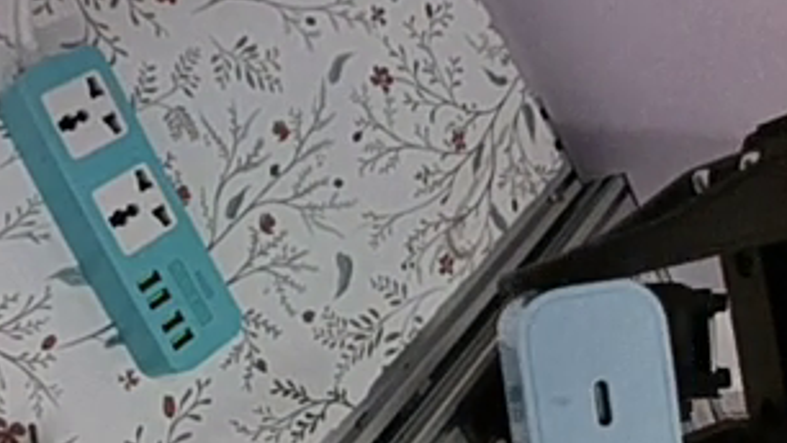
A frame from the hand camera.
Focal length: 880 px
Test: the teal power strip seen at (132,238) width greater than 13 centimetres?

No

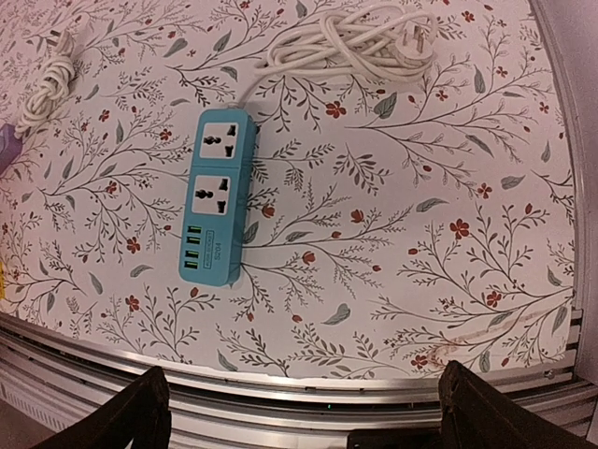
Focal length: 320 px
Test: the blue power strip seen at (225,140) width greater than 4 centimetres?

Yes

